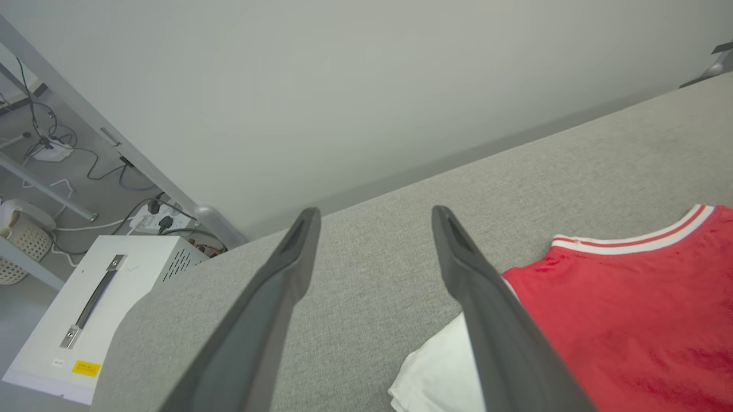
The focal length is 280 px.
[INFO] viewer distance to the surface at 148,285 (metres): 0.512
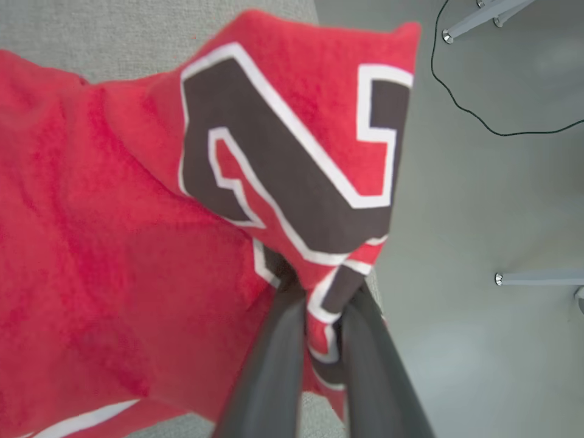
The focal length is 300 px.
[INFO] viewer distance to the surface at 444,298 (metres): 0.862
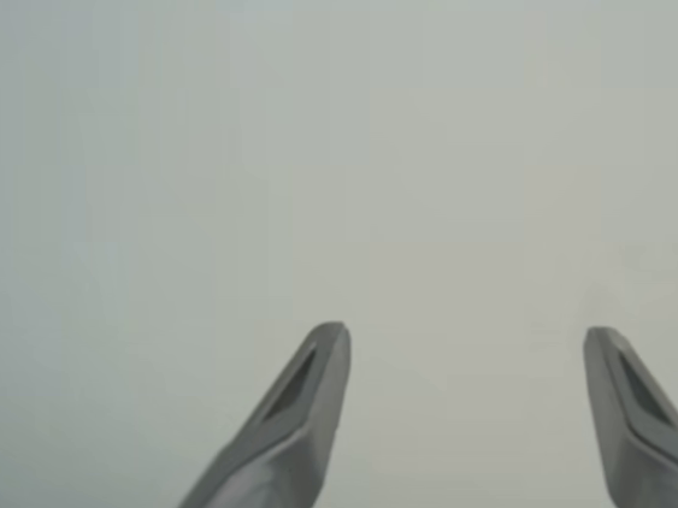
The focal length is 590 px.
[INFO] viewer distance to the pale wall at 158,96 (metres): 0.380
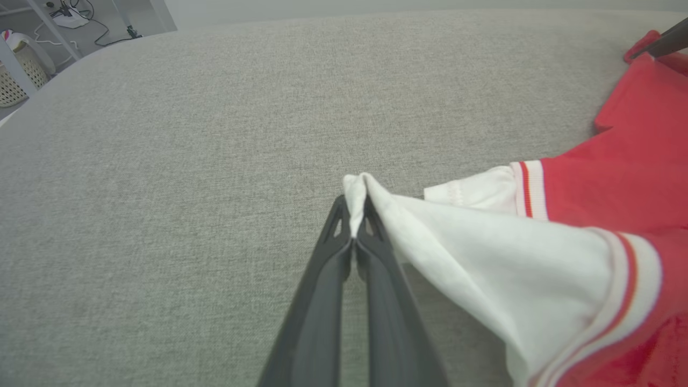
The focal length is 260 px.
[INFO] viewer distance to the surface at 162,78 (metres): 0.218
